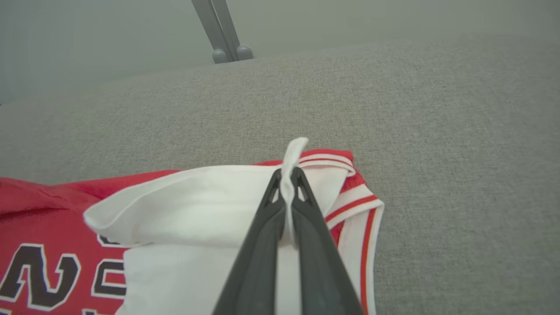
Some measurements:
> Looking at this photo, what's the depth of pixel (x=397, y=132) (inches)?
About 7.1 inches
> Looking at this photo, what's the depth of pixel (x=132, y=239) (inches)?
About 5.6 inches
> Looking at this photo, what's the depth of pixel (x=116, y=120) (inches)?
About 9.8 inches
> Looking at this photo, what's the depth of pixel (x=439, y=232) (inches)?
About 5.3 inches
